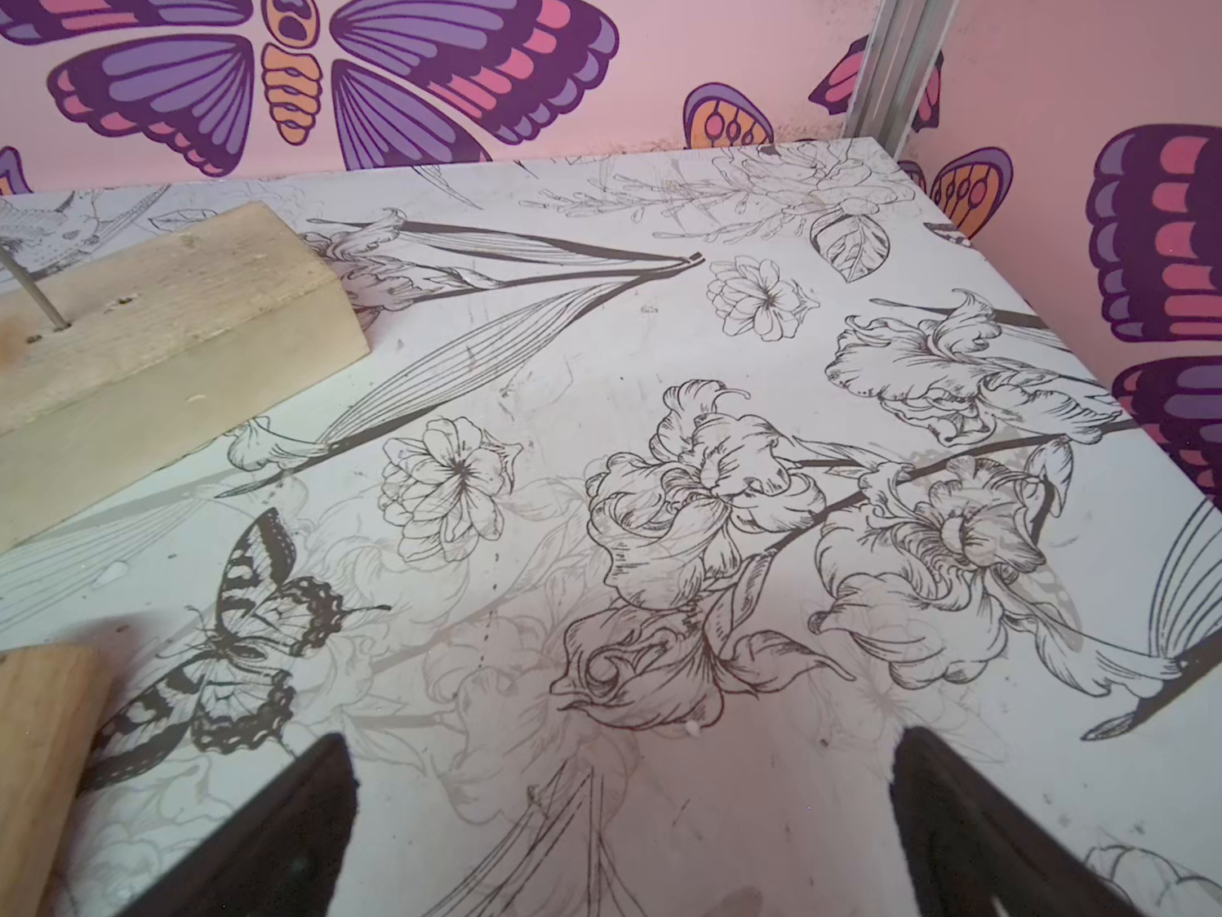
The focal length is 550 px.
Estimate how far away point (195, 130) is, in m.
0.36
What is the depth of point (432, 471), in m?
0.22
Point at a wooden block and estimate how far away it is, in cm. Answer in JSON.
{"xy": [19, 420], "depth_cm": 18.2}
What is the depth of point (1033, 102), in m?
0.31
